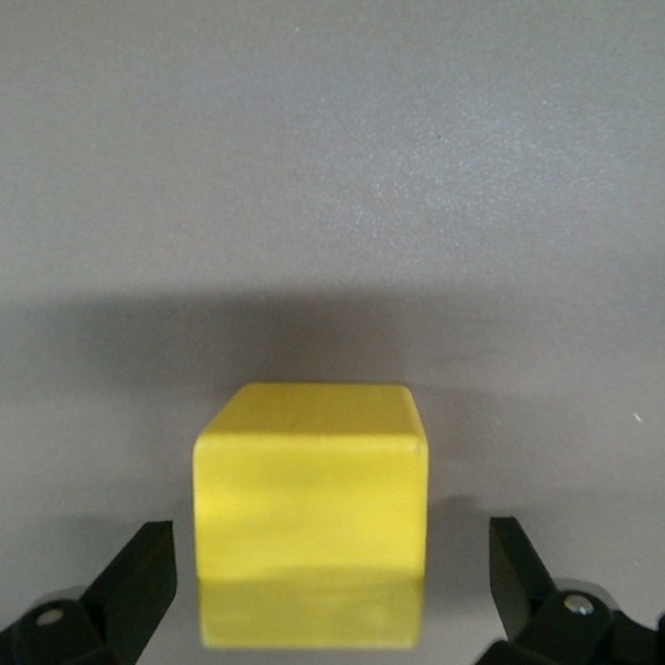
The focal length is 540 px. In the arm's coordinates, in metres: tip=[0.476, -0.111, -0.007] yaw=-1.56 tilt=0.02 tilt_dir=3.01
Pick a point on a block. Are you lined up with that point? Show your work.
Block: at (311, 534)
Spot straight below the gripper: (332, 529)
Offset right in the image ~ -0.002 m
Offset up in the image ~ 0.022 m
Image right, in the arm's axes = (cos(yaw), sin(yaw)) = (cos(-1.56), sin(-1.56)) = (0.011, -1.000)
Image up, in the arm's axes = (-sin(yaw), cos(yaw)) = (1.000, 0.011)
Move = offset right * image right + offset up * image up = -0.002 * (0.011, -1.000) + 0.022 * (1.000, 0.011) = (0.022, 0.002) m
New position = tip + move = (0.476, -0.111) + (0.022, 0.002) = (0.498, -0.109) m
Length of the move = sqrt(0.022**2 + 0.002**2) = 0.022 m
Lined up (within 0.02 m)? 0.022 >= 0.02, so no
